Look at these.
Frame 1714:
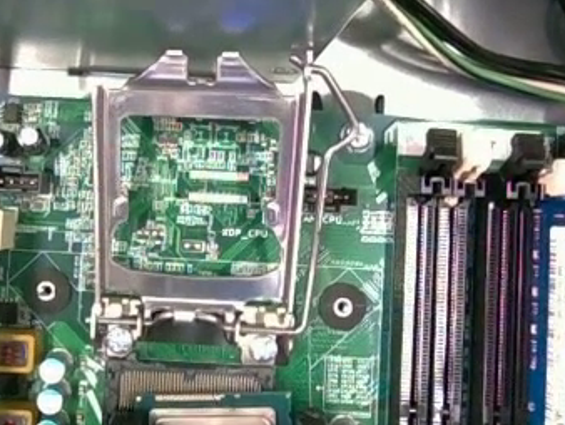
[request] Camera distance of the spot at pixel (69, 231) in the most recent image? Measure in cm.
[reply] 16.2 cm.
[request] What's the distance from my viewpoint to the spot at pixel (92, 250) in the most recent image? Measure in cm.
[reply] 16.3 cm.
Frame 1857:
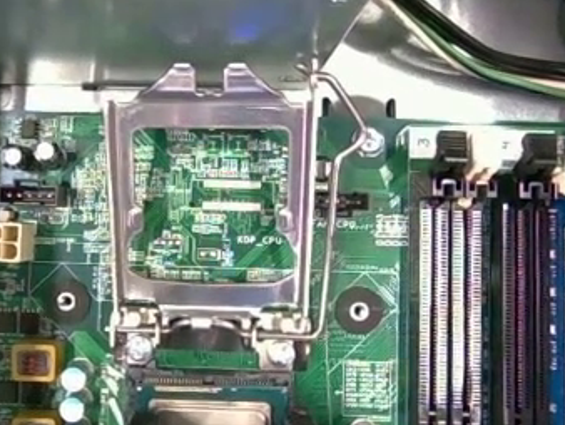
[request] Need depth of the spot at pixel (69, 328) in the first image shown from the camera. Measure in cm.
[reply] 16.2 cm.
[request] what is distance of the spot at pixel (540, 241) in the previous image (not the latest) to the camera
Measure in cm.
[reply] 16.6 cm.
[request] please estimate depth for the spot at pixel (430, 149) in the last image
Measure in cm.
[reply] 17.3 cm.
